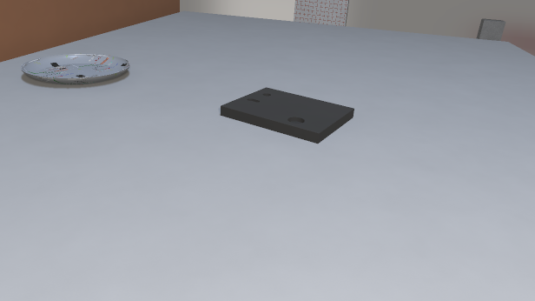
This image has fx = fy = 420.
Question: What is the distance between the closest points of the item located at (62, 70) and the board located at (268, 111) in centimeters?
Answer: 19.6

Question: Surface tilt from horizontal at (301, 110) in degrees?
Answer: 0

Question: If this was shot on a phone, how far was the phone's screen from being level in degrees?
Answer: 65

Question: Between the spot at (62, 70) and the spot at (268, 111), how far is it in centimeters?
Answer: 35.8

